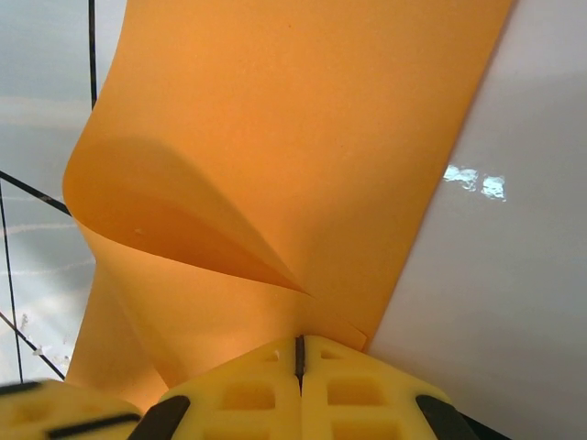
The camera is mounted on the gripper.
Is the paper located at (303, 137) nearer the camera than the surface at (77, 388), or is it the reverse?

The nearer one is the paper located at (303, 137).

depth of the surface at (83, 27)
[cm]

Its depth is about 12.5 cm.

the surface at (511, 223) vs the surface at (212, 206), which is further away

My answer is the surface at (212, 206).

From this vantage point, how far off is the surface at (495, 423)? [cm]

Somewhere near 7.1 cm.

